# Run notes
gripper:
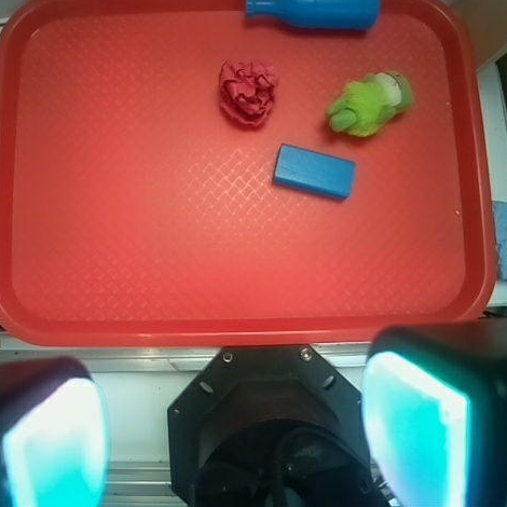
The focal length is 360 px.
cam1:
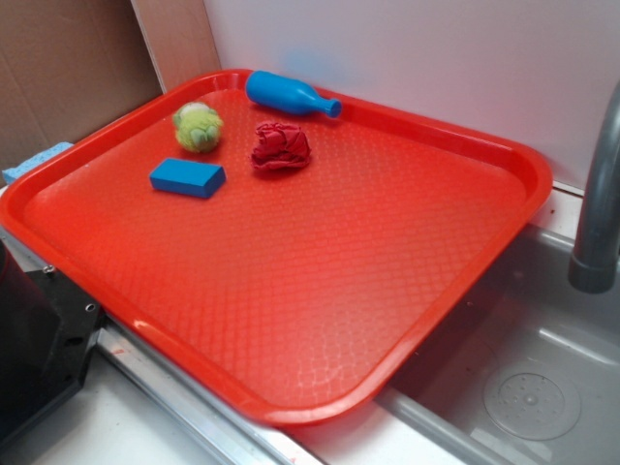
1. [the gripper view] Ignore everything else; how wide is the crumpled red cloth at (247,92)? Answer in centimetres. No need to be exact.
It's about 5 centimeters across.
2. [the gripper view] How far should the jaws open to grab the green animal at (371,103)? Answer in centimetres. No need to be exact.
It measures about 4 centimeters.
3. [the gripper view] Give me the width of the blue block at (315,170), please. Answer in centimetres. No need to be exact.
Around 3 centimeters, I'd say.
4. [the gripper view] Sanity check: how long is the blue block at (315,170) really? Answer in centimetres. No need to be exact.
About 6 centimeters.
